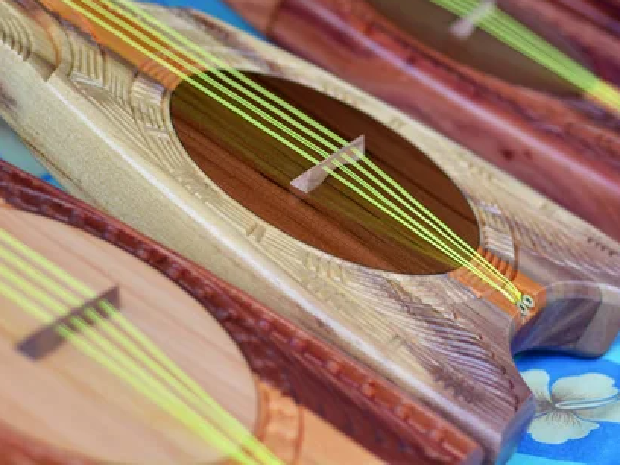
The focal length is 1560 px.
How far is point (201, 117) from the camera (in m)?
0.768
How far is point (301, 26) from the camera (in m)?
0.933
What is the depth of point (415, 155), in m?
0.821
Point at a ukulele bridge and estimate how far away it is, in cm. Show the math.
Pixel: (52, 333)
Opposite edges: (23, 353), (117, 291)
Size in the image = sqrt((117 - 23)**2 + (353 - 291)**2) = 113 px
Actual size ~ 4.5 cm
Depth = focal length * actual size / size in the image = 1560 * 4.5 / 113 = 62.1 cm
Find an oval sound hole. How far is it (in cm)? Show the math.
Pixel: (335, 198)
Opposite edges: (170, 110), (474, 246)
Size in the image = sqrt((474 - 170)**2 + (246 - 110)**2) = 333 px
Actual size ~ 16.1 cm
Depth = focal length * actual size / size in the image = 1560 * 16.1 / 333 = 75.4 cm
